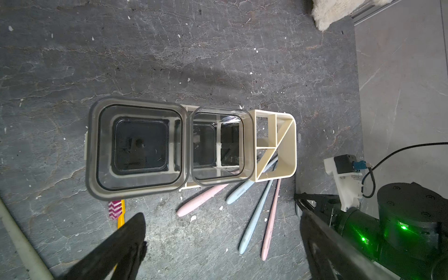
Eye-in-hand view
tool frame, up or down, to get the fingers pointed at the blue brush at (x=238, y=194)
down

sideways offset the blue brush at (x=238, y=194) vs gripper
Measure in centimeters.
right 2.8

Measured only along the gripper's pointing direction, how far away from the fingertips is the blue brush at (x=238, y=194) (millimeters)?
154

